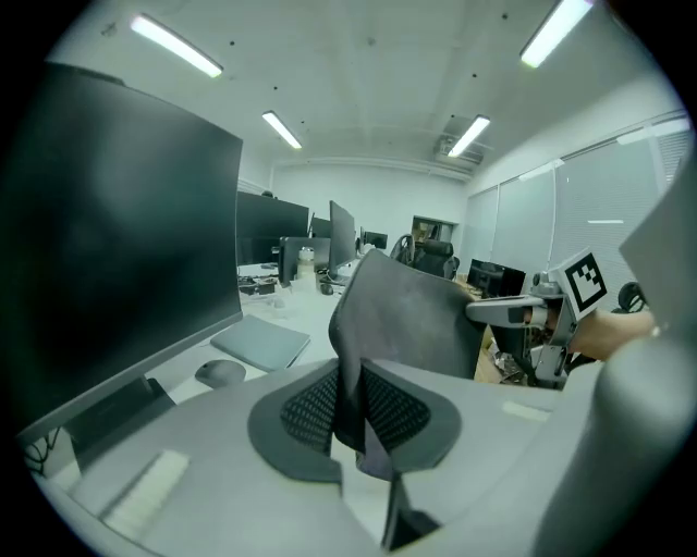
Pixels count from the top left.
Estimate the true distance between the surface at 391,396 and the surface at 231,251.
About 288 mm

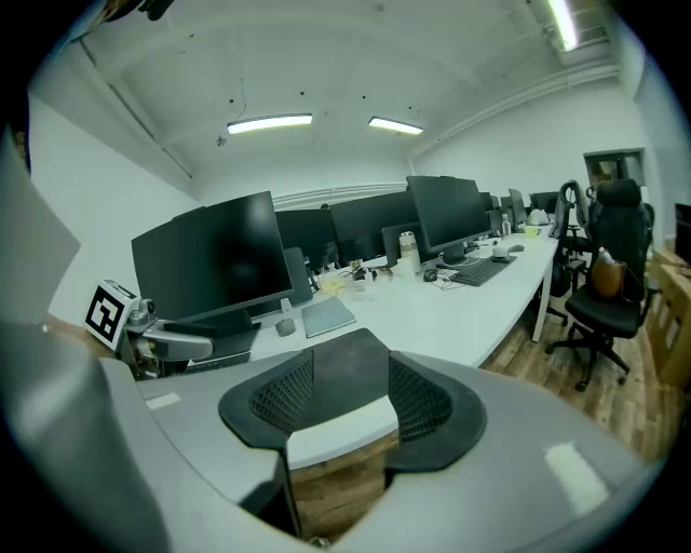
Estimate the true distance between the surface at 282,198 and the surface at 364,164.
About 2065 mm

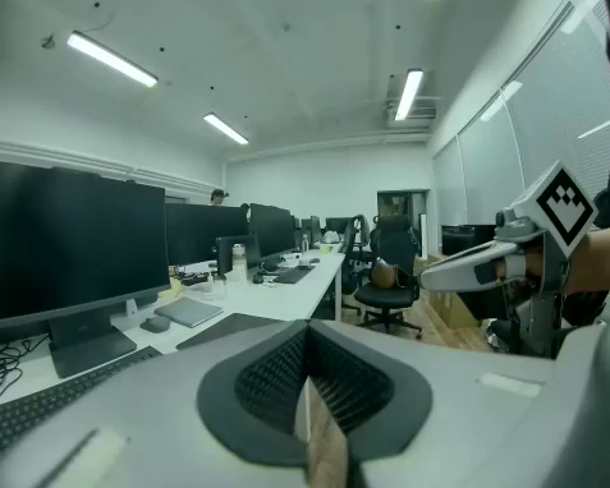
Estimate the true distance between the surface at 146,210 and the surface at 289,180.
About 4167 mm

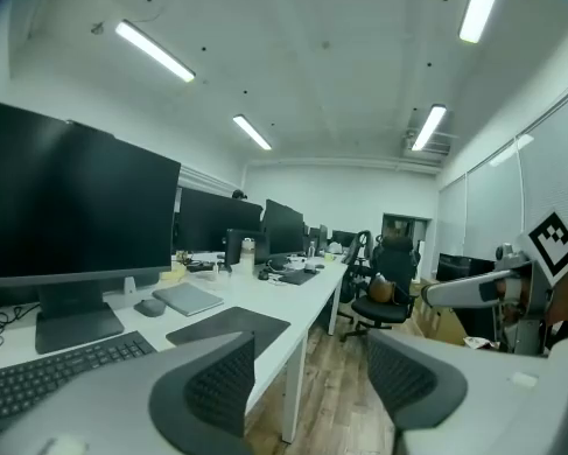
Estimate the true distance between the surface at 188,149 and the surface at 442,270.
About 4809 mm

